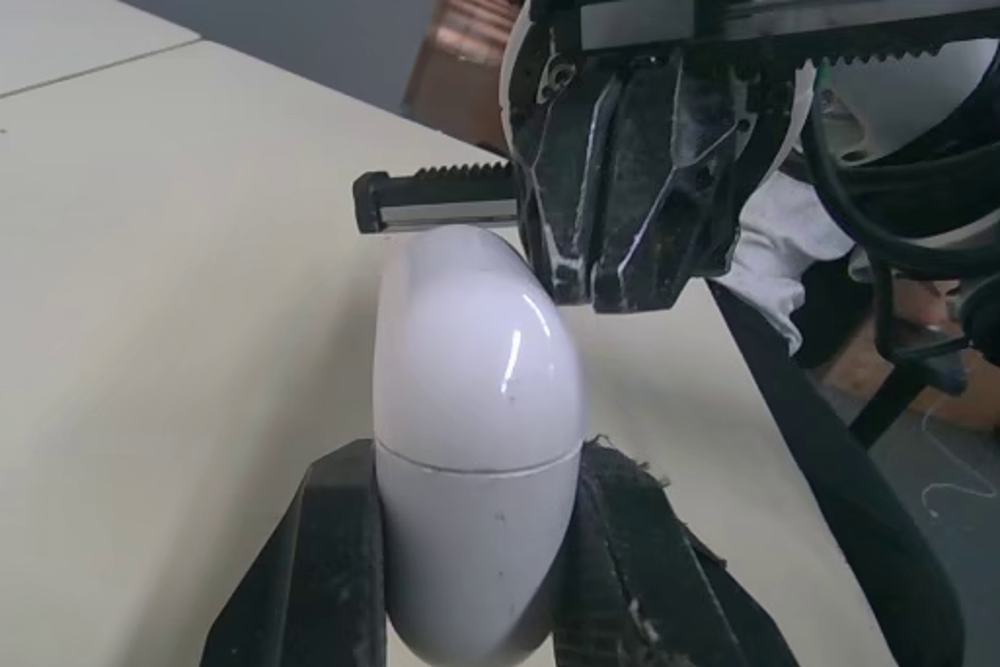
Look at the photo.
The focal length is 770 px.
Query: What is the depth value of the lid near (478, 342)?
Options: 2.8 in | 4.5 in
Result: 2.8 in
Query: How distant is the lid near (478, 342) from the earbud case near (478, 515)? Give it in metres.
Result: 0.016 m
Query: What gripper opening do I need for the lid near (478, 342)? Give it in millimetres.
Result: 20 mm
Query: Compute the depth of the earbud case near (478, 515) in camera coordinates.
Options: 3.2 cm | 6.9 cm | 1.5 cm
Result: 6.9 cm
